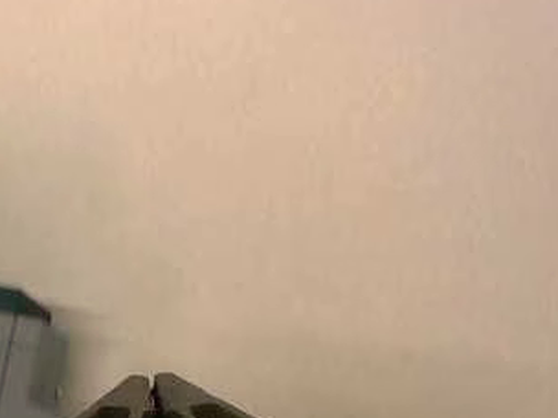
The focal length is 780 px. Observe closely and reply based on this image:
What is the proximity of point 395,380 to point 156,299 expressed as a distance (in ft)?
0.379

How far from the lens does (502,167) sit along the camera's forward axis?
1.326 ft

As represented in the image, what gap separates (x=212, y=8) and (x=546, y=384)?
24.1 cm

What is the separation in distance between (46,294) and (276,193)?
12.2cm

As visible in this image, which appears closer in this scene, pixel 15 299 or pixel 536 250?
pixel 15 299

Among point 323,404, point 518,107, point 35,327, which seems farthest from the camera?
point 518,107

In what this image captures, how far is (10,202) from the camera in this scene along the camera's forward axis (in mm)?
373

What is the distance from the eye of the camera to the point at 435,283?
1.266ft

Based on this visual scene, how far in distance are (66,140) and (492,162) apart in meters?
0.206

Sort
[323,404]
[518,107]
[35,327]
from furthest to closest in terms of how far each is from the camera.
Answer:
[518,107] > [323,404] > [35,327]

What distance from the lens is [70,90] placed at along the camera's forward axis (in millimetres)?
391

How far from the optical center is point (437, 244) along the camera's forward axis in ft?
1.283

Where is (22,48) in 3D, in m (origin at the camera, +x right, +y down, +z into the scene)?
(-0.133, -0.084, 0.394)

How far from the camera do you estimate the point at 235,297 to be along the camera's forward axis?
37.4 centimetres

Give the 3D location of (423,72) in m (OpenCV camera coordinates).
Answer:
(0.067, -0.067, 0.413)

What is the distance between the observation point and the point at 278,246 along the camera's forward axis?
1.254 ft

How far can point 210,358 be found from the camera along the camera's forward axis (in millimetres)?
365

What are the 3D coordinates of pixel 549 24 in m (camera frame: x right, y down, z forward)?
(0.128, -0.090, 0.426)

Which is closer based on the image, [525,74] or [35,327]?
[35,327]

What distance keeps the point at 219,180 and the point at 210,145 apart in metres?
0.018

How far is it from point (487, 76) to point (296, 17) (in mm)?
97

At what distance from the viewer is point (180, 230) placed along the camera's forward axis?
14.92 inches
